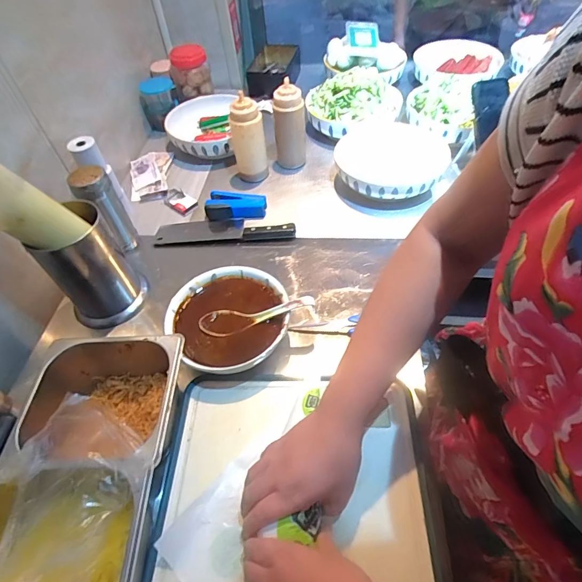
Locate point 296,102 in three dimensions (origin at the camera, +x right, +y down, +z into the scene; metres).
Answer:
(0.010, -0.381, 0.766)

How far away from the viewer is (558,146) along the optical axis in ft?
0.73

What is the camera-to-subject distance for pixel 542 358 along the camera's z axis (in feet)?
0.70

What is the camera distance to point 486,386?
0.36 m

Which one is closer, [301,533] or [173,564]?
[301,533]

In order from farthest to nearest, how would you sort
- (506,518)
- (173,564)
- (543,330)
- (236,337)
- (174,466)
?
(236,337), (174,466), (173,564), (506,518), (543,330)

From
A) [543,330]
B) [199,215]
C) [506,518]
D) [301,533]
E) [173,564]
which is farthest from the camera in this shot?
[199,215]

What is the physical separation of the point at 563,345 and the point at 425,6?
5.134 feet

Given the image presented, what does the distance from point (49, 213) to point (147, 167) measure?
0.41 m

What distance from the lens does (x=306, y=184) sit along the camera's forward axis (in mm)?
843

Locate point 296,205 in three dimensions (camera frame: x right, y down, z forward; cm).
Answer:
(1.1, -18.6, 83.0)

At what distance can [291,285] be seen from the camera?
0.65 metres

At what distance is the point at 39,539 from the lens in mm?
372

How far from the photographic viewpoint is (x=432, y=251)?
36.5 cm

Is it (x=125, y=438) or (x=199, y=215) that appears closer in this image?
(x=125, y=438)

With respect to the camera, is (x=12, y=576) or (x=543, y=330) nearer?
(x=543, y=330)

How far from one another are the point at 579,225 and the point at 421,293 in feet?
0.62

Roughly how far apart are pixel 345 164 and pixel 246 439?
1.998ft

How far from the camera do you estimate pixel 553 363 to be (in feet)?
0.68

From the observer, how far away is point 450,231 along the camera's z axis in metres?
0.35

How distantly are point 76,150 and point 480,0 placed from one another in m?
1.39

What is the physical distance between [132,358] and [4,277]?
26.4cm

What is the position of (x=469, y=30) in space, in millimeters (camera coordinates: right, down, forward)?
(562, -822, 1198)
